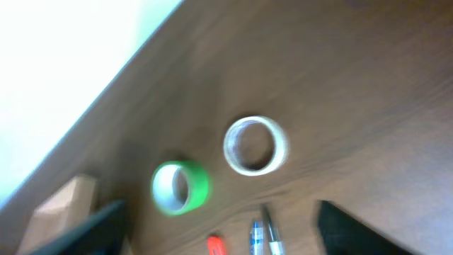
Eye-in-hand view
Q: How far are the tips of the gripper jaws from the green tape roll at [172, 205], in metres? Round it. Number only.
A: 0.34
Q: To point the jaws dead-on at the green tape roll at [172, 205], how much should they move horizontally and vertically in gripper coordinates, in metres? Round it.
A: left by 0.09 / down by 0.23
